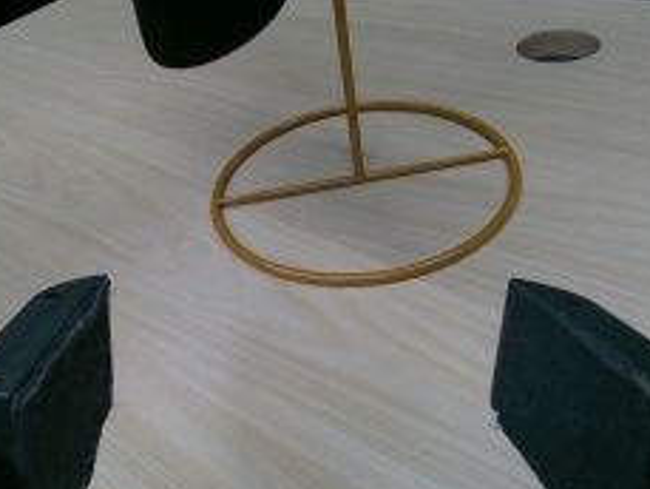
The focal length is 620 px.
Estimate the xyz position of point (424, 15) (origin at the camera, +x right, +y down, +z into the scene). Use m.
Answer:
(0.074, -0.174, 0.491)

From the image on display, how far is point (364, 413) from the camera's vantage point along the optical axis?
0.741 feet

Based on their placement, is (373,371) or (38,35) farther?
(38,35)

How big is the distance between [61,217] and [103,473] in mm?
182

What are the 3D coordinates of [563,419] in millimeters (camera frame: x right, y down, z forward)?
(32, 24, 87)

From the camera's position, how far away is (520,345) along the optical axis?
0.10 m

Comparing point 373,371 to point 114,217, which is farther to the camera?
point 114,217

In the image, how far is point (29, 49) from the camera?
1.895ft

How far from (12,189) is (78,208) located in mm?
66

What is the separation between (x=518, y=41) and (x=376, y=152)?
153mm

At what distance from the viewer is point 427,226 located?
0.986 ft

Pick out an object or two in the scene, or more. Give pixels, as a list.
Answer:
- gold wire stand (359,186)

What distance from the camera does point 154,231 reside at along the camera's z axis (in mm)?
326

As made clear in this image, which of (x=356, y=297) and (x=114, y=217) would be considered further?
(x=114, y=217)

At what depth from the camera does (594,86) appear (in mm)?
377

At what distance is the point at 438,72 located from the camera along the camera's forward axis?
1.371 feet

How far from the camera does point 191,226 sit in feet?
1.07
